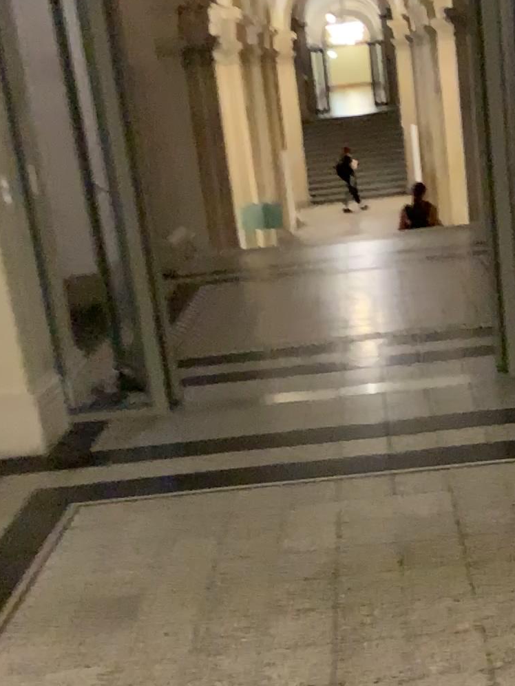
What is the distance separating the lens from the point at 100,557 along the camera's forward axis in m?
3.78

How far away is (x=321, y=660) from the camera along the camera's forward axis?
2.91 meters

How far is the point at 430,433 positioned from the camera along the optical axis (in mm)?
4477

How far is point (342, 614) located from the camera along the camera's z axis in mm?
3149

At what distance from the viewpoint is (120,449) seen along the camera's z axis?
4827 mm

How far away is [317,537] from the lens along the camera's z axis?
3.72 metres

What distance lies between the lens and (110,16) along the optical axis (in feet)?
16.3

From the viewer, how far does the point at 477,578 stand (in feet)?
10.7
